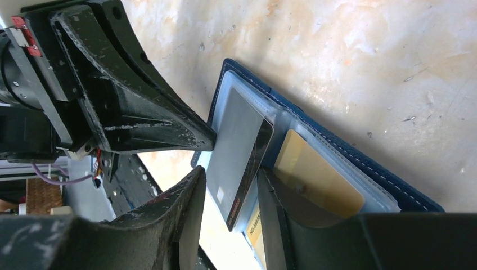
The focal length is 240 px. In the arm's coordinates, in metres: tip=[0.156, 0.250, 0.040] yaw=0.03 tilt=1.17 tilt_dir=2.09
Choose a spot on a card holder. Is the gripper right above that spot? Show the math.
Card holder: pixel (413, 201)
Going straight down, the gripper lands at: (244, 169)
Offset right in the image ≈ 0.088 m
Offset up in the image ≈ -0.010 m
Image right, in the arm's axes = (cos(yaw), sin(yaw)) = (cos(0.03), sin(0.03)) = (1.000, 0.030)
Image up, in the arm's axes = (-sin(yaw), cos(yaw)) = (-0.030, 1.000)
Move = offset right × image right + offset up × image up = 0.088 × (1.000, 0.030) + (-0.010) × (-0.030, 1.000) = (0.088, -0.007) m
Goal = tip + move = (0.156, 0.250) + (0.088, -0.007) = (0.244, 0.243) m
Distance to move = √(0.088² + (-0.007)²) = 0.088 m
Lined up (within 0.02 m)? 0.088 ≥ 0.02, so no
